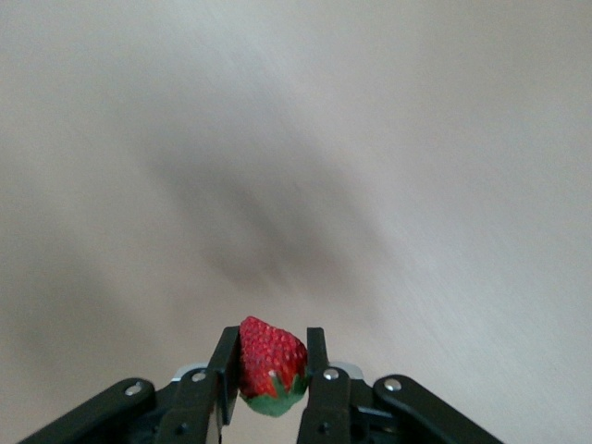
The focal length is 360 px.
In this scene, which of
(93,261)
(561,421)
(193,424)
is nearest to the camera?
(193,424)

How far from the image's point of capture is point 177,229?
0.809 feet

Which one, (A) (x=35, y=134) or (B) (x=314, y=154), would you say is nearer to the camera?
(B) (x=314, y=154)

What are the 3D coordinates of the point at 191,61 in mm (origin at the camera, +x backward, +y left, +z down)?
(-246, 73, -112)

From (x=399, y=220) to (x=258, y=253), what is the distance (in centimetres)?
9.3

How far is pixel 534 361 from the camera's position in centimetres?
21.1

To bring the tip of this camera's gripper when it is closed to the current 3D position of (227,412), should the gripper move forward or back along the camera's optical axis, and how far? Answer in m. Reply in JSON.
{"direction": "back", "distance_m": 0.042}

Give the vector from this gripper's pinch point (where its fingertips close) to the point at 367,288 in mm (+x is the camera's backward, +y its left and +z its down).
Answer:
(-63, -55, -19)

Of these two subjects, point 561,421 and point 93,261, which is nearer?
point 561,421

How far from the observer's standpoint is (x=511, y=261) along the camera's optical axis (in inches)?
8.41

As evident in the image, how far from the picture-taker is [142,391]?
10.9cm

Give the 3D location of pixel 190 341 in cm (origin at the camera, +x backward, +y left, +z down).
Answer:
(-24.4, 7.4, 8.1)

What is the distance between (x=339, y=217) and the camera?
0.230 meters

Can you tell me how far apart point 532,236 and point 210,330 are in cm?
21.2

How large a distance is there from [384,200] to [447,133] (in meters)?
0.056

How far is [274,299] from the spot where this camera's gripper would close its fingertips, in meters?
0.072

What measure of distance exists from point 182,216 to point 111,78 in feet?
0.375

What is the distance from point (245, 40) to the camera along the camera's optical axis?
0.240 metres

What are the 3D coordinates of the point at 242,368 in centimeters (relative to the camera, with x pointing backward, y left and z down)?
(-13.9, 2.2, 5.6)

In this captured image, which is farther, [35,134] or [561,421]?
[35,134]

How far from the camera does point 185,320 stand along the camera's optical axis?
0.245 meters

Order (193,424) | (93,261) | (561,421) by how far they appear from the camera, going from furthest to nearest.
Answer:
1. (93,261)
2. (561,421)
3. (193,424)

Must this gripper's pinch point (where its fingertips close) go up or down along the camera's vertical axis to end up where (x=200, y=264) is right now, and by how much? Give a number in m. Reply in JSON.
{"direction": "up", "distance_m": 0.032}

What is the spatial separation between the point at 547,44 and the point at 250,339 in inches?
9.30

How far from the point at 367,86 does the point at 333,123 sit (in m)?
0.032

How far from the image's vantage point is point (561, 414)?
8.21 inches

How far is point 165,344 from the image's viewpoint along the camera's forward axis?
247 mm
